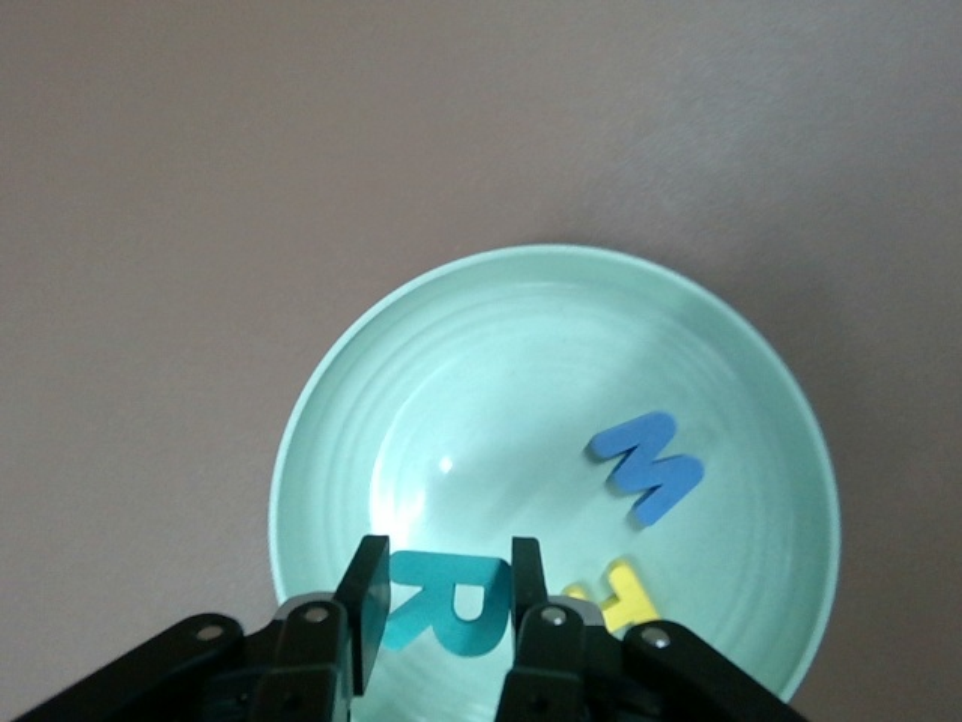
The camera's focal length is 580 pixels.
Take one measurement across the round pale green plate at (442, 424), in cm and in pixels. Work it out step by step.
Actual size ~ 19.0 cm
Opposite edges: (301, 397), (835, 501)
Size in pixels = sqrt((835 - 301)**2 + (501 - 397)**2) = 544 px
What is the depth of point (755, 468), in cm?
21.8
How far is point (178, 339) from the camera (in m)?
0.244
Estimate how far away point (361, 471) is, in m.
0.230
